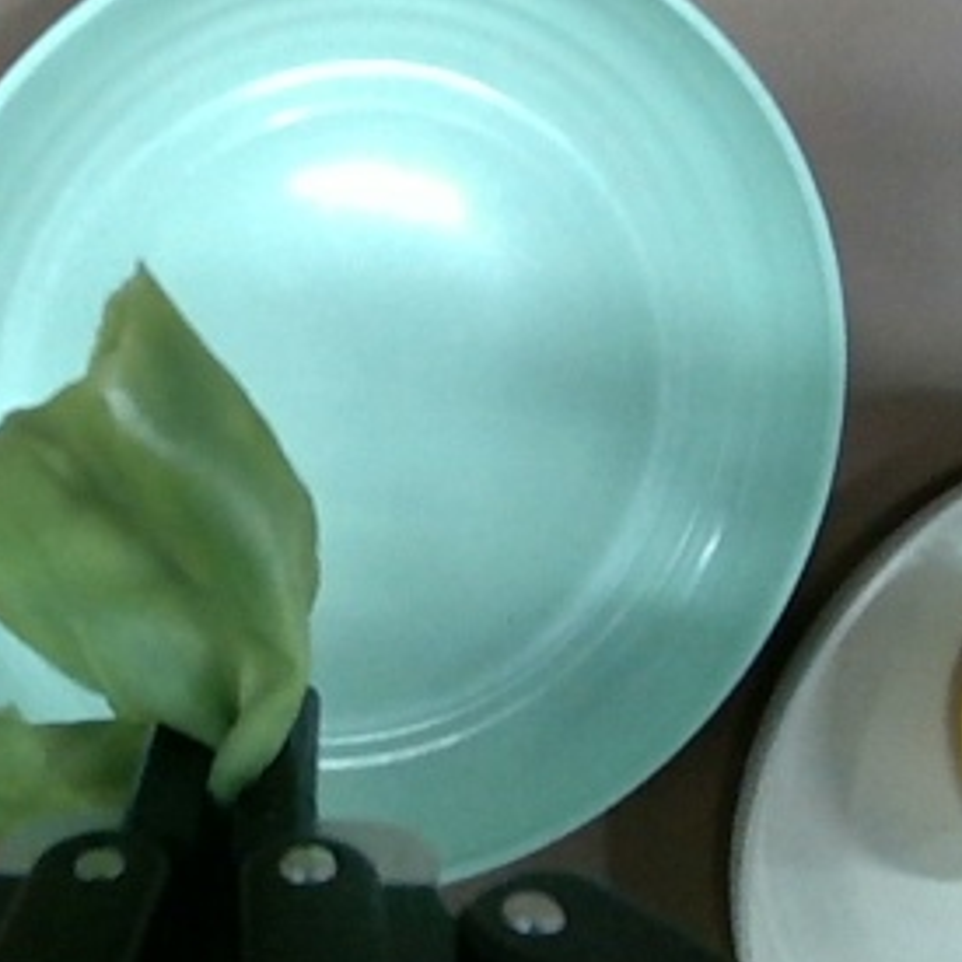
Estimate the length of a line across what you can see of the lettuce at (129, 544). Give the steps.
Actual size: about 4.9 cm
Endpoints: (120, 289), (138, 764)
Apparent size = sqrt((138 - 120)^2 + (764 - 289)^2) = 475 px
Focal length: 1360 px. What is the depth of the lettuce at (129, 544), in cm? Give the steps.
Depth = focal length * actual size / apparent size = 1360 * 4.9 / 475 = 14.0 cm
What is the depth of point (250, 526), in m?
0.132
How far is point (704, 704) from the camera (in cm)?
28.7
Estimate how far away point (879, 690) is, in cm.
32.0
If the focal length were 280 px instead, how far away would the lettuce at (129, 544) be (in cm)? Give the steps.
Depth = focal length * actual size / apparent size = 280 * 4.9 / 475 = 2.9 cm
